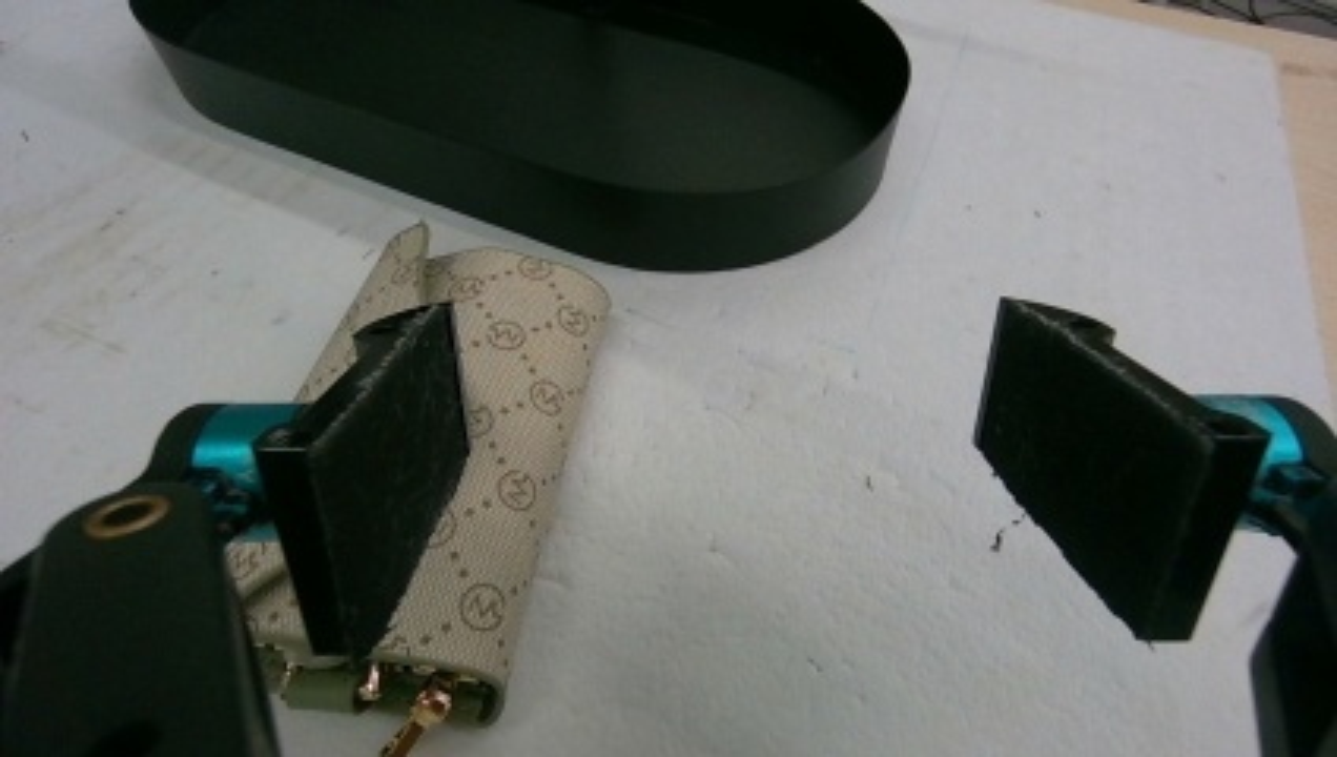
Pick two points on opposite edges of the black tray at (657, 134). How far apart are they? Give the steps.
Physical span ≈ 21.8 cm
Opposite edges: (250, 135), (890, 135)
Apparent span = 890 − 250 = 640 px
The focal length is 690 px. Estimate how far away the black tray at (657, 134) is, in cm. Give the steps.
Depth = focal length × physical span ÷ apparent span = 690 × 21.8 ÷ 640 = 23.5 cm
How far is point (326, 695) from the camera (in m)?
0.120
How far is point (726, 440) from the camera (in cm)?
17.4
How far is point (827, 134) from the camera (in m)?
0.254
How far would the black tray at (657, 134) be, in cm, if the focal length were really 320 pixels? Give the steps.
Depth = focal length × physical span ÷ apparent span = 320 × 21.8 ÷ 640 = 10.9 cm
